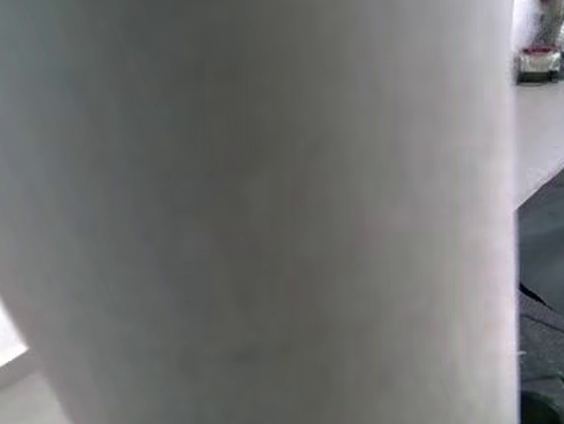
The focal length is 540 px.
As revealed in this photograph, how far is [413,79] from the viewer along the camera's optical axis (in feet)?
0.151

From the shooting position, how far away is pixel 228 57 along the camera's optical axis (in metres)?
0.042

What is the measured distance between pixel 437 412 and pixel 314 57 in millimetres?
39

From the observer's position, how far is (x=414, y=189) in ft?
0.161

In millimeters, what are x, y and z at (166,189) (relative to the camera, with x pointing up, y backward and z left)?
(2, -46, 10)

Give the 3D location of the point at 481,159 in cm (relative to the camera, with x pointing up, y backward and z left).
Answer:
(0.5, -5.1, -1.9)

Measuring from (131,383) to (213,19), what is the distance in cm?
3.6

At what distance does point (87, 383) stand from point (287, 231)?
2.8cm

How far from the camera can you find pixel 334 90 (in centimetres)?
4.4

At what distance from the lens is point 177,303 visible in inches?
1.94

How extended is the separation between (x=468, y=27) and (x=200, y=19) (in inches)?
0.90

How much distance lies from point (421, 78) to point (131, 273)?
0.030m

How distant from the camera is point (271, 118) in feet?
0.145

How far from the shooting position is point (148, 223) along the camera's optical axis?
0.047 metres

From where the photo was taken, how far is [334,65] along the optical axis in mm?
44

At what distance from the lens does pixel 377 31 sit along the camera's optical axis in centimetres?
4.4

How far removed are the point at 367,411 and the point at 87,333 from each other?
0.095ft

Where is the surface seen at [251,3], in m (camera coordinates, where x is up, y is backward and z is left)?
(0.016, -0.041, 0.002)
